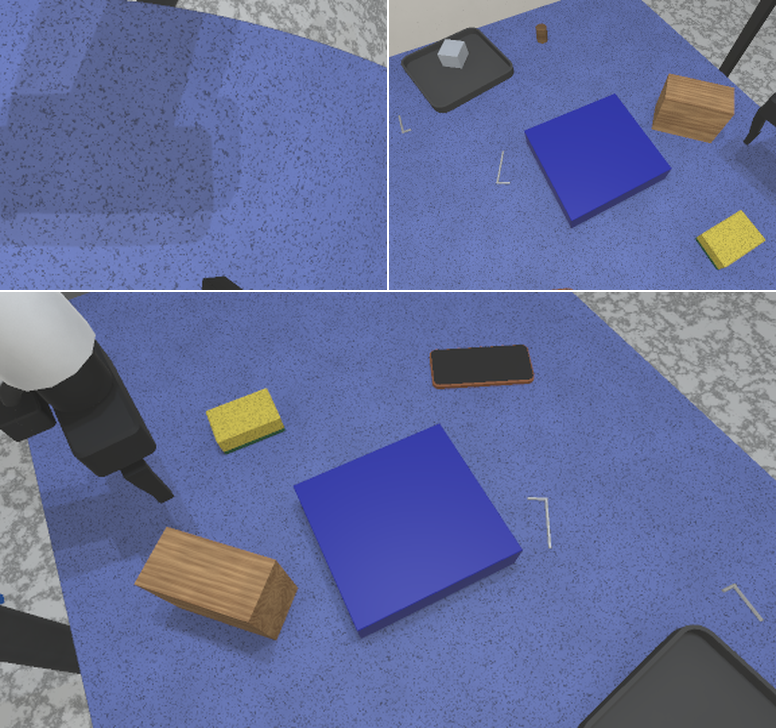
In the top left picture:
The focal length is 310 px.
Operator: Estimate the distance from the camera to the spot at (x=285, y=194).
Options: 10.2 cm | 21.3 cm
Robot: 21.3 cm
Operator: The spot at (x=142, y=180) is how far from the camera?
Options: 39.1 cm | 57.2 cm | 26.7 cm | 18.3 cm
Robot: 18.3 cm
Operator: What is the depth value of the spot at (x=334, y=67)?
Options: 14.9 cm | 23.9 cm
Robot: 23.9 cm
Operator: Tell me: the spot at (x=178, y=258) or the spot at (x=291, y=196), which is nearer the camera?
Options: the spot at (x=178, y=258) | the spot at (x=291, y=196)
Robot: the spot at (x=178, y=258)
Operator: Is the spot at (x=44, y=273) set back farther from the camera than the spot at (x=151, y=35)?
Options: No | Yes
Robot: No
